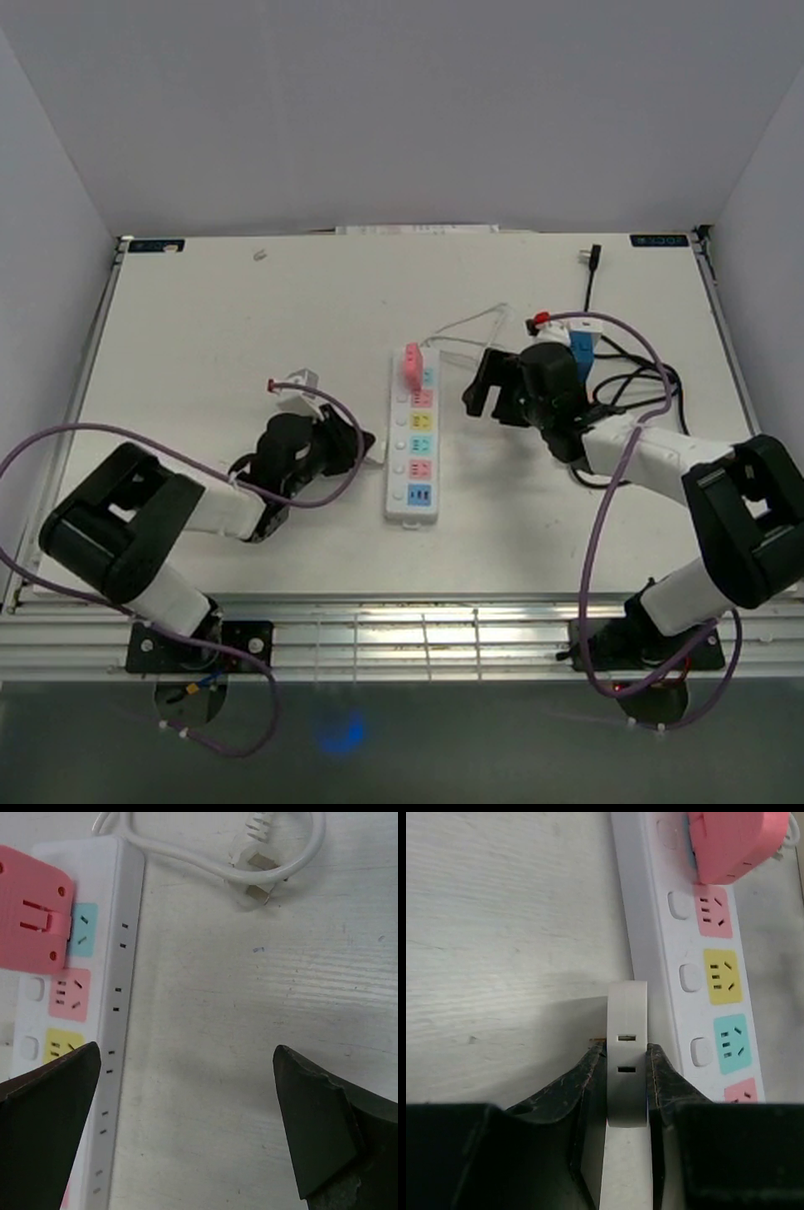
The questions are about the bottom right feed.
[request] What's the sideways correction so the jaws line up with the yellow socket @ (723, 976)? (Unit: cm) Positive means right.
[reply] +5.6
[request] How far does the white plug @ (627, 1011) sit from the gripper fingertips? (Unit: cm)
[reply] 2.3
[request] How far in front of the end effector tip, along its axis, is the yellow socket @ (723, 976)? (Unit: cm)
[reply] 6.5
